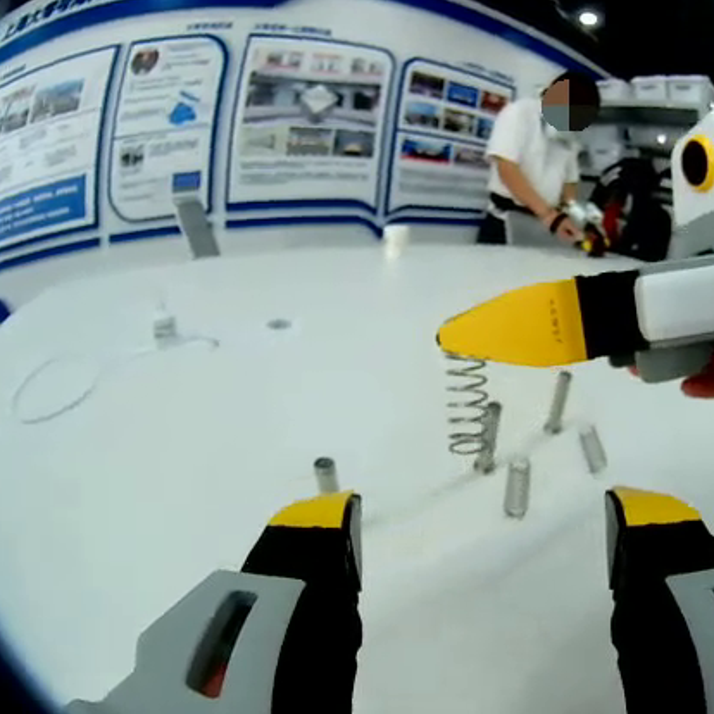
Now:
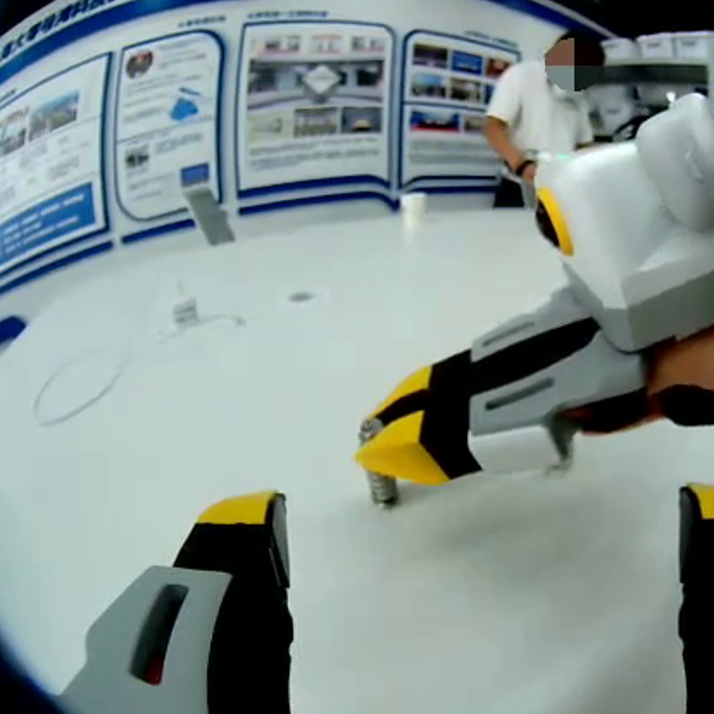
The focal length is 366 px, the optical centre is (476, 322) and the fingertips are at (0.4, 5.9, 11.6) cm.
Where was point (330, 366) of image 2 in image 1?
[301, 400]
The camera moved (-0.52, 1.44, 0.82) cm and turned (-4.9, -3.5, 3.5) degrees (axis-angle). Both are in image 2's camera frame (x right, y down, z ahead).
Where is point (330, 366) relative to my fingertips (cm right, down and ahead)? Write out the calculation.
Same point in image 1: (301, 400)
Lens distortion: too large to triangulate
Estimated depth ~ 31.9 cm
Right of the camera ~ -13.6 cm
Down from the camera ~ 4.1 cm
Offset = (right, down, depth) - fingertips = (-13.6, 4.1, 31.9) - (0.4, 5.9, 11.6) = (-14.0, -1.8, 20.3) cm
Would the fingertips close on that exact spot? no
